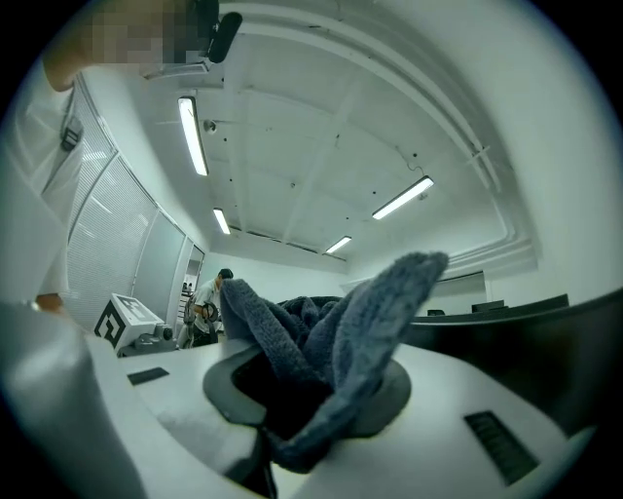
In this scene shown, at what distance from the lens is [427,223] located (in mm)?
2822

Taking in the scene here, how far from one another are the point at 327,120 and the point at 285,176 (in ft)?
4.454

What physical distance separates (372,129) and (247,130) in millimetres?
1880

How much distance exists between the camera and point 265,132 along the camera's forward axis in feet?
6.020

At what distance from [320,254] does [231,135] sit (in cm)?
477.9

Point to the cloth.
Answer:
[331, 342]

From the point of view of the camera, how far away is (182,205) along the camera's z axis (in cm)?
259.2

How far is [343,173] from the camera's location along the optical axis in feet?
8.131

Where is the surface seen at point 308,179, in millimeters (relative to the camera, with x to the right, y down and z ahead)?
(-62, -1424, 2616)

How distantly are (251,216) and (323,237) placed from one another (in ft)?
7.791

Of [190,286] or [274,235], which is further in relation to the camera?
[274,235]

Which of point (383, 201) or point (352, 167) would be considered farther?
point (383, 201)

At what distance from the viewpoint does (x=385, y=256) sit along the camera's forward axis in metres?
4.048

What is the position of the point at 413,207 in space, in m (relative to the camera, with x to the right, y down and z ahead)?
(2.254, -1.058, 2.801)

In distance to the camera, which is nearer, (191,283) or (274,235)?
(191,283)

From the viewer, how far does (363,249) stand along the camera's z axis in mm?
5208

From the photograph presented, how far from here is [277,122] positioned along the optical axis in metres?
1.681

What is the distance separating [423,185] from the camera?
1677mm
